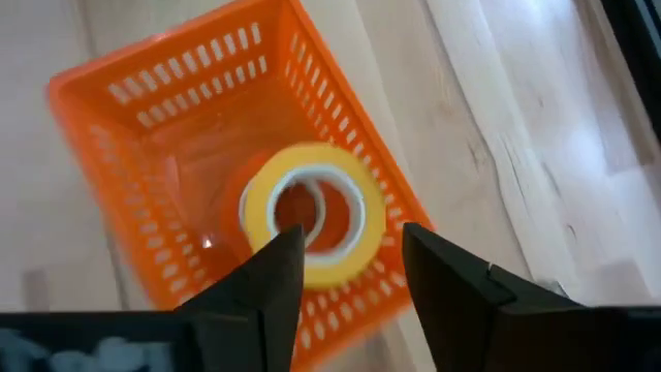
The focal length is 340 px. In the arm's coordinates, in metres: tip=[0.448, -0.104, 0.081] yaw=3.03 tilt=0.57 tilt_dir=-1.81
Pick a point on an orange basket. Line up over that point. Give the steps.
Orange basket: at (225, 89)
Where the gripper would land: (346, 246)
Gap right in the picture ≈ -0.061 m
Gap up in the picture ≈ 0.085 m
Picture right, in the arm's axes = (cos(yaw), sin(yaw)) = (cos(3.03), sin(3.03)) = (-0.994, 0.111)
Picture up, in the arm's axes = (-sin(yaw), cos(yaw)) = (-0.111, -0.994)
Move = gap right × picture right + gap up × picture up = -0.061 × (-0.994, 0.111) + 0.085 × (-0.111, -0.994) = (0.051, -0.091) m
New position = tip + move = (0.448, -0.104) + (0.051, -0.091) = (0.499, -0.195) m
Length of the move = √(0.051² + (-0.091)²) = 0.104 m
Lined up before the move (within 0.02 m)? 0.104 ≥ 0.02, so no
